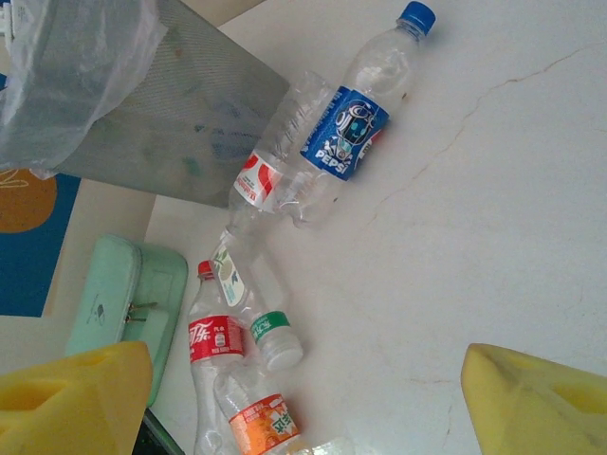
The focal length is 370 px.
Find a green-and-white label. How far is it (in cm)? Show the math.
Location: (275, 319)
Opposite edges: (251, 333), (285, 315)
Size in pixels = sqrt((285 - 251)^2 + (333 - 315)^2) = 38 px
Real size: about 3.8 cm
Distance from the camera = focal length * real size / size in pixels = 370 * 3.8 / 38 = 37.0 cm
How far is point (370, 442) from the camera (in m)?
0.309
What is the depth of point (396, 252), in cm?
33.3
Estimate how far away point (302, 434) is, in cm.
36.0
